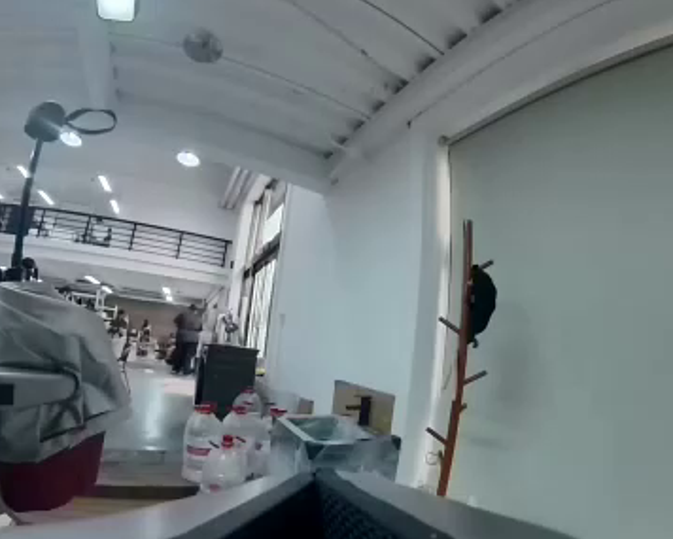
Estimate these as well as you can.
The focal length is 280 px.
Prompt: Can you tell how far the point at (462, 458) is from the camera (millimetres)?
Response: Maybe 1135 millimetres.

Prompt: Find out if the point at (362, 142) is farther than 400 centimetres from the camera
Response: No.

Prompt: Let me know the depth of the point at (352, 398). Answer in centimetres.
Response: Around 151 centimetres.

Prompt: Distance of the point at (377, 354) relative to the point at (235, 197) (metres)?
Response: My estimate is 6.25 metres.

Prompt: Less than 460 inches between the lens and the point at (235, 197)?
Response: Yes.

